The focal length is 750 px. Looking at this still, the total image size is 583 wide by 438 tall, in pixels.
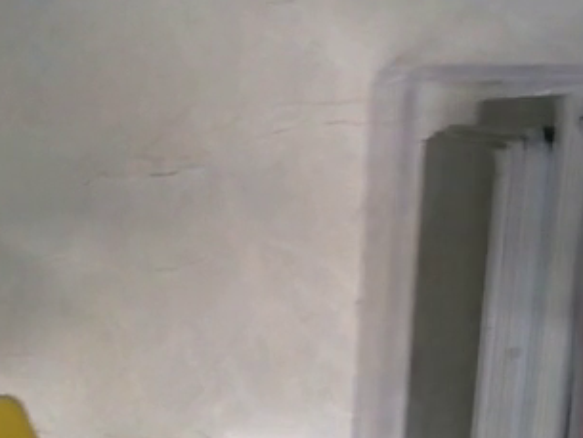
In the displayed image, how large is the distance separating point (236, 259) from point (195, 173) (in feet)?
0.085

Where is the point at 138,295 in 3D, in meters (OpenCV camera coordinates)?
(-0.045, 0.023, 0.219)

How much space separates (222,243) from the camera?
0.207 meters

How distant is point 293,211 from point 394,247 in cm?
2.8

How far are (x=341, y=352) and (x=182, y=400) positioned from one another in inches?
2.08

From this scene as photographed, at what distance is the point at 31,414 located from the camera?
9.45 inches

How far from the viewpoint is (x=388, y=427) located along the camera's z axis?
0.195 meters

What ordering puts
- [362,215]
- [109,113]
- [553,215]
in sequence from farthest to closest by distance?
[109,113]
[362,215]
[553,215]

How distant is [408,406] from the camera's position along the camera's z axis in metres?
0.193

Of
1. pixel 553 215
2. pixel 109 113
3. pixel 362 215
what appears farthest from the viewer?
pixel 109 113

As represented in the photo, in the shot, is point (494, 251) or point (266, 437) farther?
point (266, 437)

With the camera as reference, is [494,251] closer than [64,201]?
Yes

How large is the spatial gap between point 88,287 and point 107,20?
7.8 centimetres

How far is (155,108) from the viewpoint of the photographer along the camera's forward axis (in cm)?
20.9

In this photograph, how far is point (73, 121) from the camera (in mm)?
219

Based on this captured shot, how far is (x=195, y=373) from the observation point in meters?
0.215

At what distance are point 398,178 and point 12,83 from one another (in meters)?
0.120

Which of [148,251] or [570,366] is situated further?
[148,251]

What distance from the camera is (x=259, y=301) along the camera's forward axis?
205 mm

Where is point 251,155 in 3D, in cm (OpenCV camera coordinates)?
(-1.1, -1.6, 20.0)

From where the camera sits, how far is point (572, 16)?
0.554 feet

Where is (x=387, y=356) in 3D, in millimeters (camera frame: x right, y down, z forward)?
(25, 36, 193)

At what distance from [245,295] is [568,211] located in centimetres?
10.5
